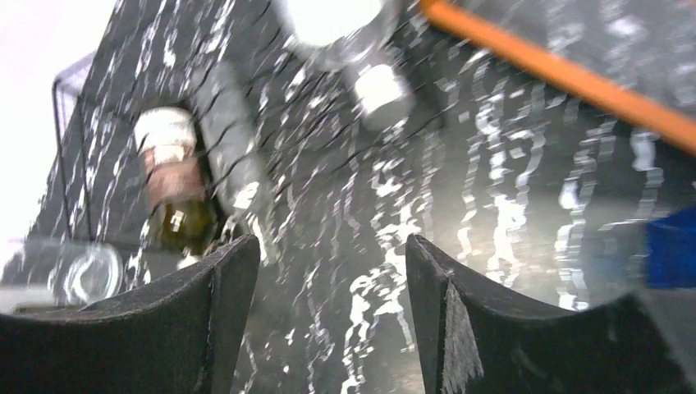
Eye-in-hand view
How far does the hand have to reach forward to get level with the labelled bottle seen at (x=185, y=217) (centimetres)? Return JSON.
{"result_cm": 16.1}
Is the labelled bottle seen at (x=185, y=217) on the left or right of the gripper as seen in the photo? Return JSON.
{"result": "left"}
